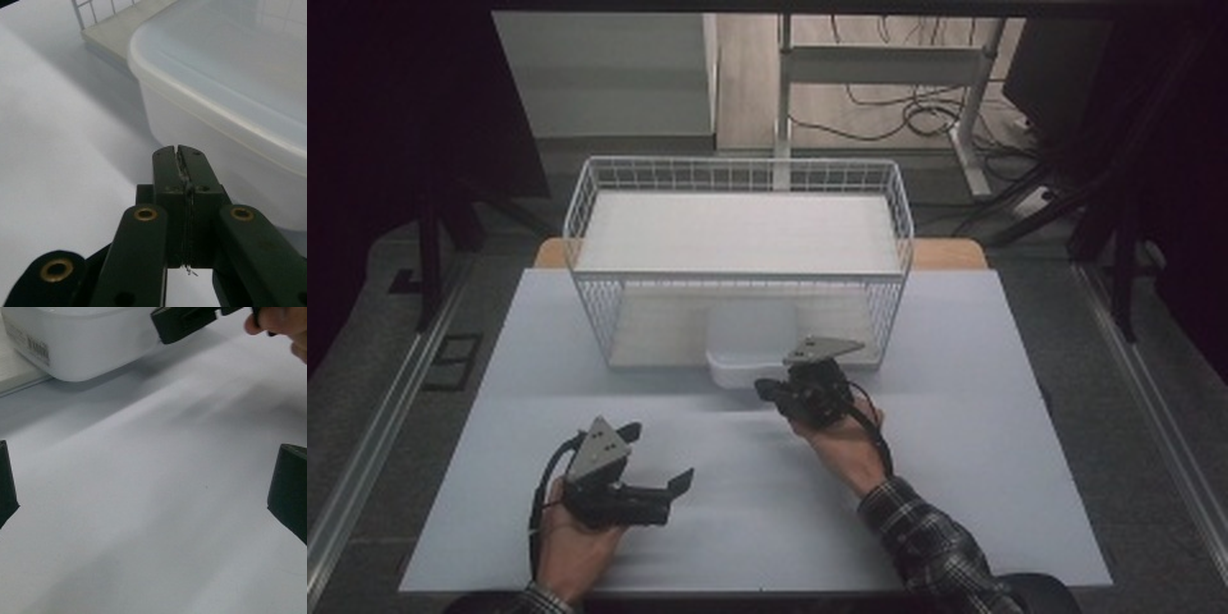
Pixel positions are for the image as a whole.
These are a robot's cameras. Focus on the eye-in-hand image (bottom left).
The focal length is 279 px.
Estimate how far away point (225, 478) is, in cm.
19.3
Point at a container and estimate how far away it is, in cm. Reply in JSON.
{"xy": [76, 341], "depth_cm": 19.6}
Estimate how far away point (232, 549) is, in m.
0.16
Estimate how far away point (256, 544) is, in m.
0.16
